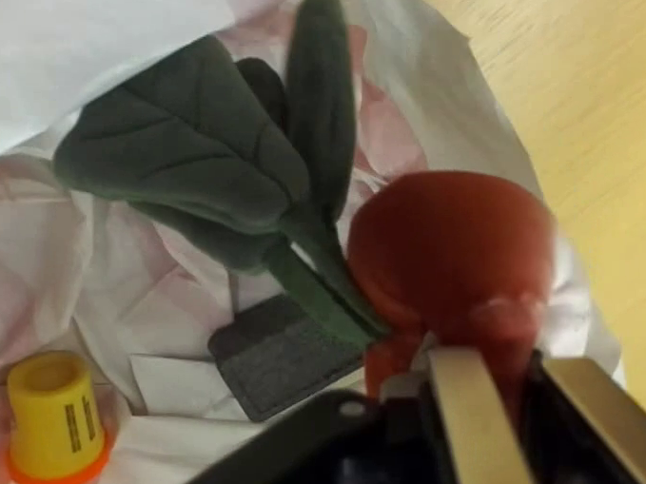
[request] Estimate the distance between the camera and the spot at (616, 38).
[reply] 359 millimetres
[request] Give the depth of the spot at (533, 221) relative to the camera.
[reply] 144 millimetres
[request] is the spot at (416, 353) closer than 69 millimetres to the camera
Write 1 for yes and 0 for no.
[reply] 0
[request] how far away is the spot at (164, 346) from the camera in this shot
[reply] 387 millimetres
